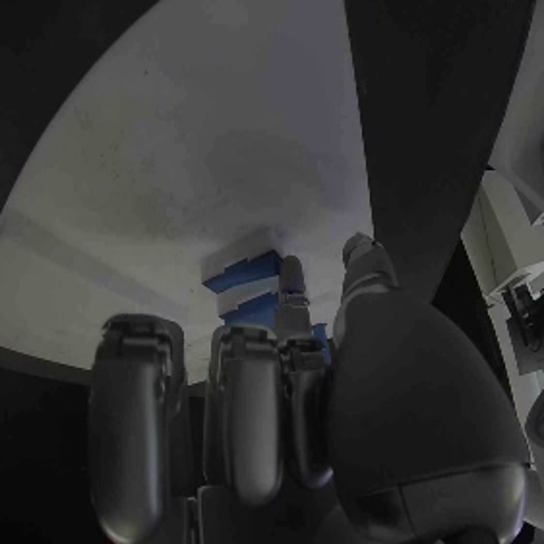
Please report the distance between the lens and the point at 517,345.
110.1 centimetres

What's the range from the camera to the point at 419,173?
14.4 centimetres

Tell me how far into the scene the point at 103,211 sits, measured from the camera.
12.6 centimetres

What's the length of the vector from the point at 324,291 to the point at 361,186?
11.7 centimetres

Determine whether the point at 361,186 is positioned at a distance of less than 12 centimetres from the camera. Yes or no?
No

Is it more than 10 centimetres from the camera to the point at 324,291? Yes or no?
Yes

